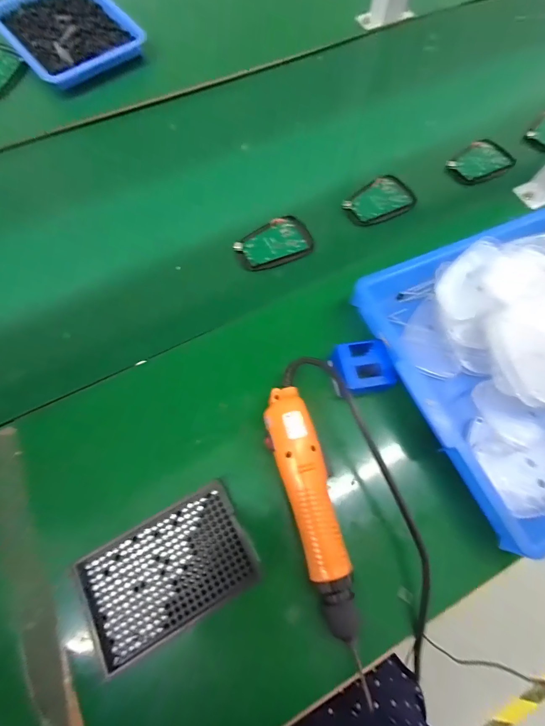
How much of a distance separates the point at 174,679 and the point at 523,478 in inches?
14.89

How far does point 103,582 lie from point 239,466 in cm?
23.3

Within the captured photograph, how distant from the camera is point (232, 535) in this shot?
295mm

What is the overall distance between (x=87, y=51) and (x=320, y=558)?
790mm

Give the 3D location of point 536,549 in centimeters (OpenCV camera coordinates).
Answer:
(20.6, 14.5, 26.2)

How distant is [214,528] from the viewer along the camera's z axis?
29.7 cm

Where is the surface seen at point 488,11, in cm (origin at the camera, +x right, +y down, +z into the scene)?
(40.5, -66.0, 63.0)

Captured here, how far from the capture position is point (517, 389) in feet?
1.062

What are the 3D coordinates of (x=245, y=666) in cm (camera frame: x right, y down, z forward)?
(-2.8, 31.6, 35.0)

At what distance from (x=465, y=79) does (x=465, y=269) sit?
0.433 meters

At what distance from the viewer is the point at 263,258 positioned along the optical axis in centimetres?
42.9

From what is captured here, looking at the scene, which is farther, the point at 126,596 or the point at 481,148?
the point at 481,148

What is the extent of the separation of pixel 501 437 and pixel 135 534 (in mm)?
352

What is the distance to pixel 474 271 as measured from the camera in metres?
0.363

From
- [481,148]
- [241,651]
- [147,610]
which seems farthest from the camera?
[481,148]

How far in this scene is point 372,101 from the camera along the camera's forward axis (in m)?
0.565

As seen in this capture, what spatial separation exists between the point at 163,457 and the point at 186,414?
2.40 inches

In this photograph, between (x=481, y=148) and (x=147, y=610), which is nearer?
(x=147, y=610)

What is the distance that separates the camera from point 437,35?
1.984ft

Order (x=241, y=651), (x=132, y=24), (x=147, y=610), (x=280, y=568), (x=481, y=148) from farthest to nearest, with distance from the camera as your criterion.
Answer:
1. (x=132, y=24)
2. (x=481, y=148)
3. (x=280, y=568)
4. (x=241, y=651)
5. (x=147, y=610)

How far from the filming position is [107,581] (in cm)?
28.3

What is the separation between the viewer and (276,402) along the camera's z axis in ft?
1.059

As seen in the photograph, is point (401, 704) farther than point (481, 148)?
No
